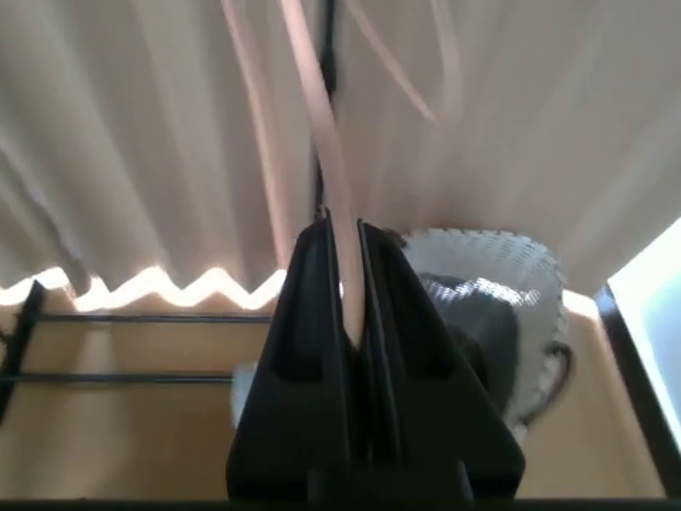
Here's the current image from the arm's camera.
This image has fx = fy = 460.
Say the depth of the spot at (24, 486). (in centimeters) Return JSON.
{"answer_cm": 92.2}
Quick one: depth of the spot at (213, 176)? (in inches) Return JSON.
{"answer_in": 33.7}
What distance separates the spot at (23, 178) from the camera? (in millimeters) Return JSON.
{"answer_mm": 820}
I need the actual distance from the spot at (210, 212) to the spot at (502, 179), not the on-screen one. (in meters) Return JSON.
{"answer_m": 0.605}
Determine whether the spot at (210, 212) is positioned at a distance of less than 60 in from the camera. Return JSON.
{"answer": true}
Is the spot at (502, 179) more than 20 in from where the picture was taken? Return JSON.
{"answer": true}
